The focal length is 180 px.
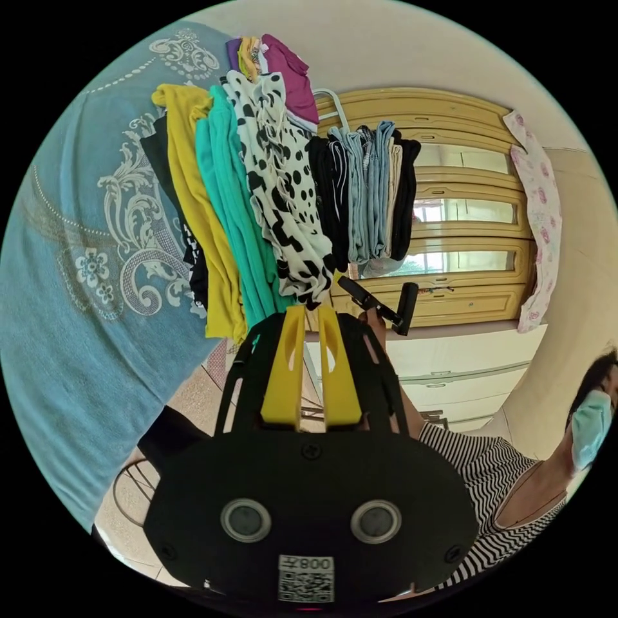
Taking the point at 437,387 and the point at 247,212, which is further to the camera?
the point at 437,387

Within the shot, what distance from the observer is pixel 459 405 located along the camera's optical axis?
1.931 meters

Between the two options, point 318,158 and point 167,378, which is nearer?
point 167,378

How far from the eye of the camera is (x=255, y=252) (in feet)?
0.516

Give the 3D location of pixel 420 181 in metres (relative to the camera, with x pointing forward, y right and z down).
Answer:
(0.944, 0.783, -0.960)

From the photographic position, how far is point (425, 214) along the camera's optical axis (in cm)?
107.5

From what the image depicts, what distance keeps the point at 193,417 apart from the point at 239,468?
1017 mm

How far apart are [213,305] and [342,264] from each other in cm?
45.2

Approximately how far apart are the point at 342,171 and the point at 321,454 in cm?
57.3

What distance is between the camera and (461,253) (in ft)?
3.696

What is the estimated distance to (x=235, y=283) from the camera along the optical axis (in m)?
0.177

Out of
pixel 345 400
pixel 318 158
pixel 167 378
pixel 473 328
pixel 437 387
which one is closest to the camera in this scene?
pixel 345 400

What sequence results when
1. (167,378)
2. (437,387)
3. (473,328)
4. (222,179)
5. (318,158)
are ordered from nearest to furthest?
(222,179) → (167,378) → (318,158) → (473,328) → (437,387)

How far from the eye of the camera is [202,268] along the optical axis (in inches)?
7.44

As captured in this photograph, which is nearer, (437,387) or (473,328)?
(473,328)

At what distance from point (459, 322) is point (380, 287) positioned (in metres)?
0.926

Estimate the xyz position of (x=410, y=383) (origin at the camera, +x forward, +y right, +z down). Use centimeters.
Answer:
(198.4, 125.3, 87.4)

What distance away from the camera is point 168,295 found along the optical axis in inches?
9.54

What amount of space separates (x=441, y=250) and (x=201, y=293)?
1616 millimetres

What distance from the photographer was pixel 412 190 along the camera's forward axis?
439 millimetres

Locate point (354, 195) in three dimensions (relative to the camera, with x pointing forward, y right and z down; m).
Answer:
(0.433, 0.120, -0.334)

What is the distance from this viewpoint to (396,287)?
148.2 cm

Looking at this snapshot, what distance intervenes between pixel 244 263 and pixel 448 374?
2447 millimetres
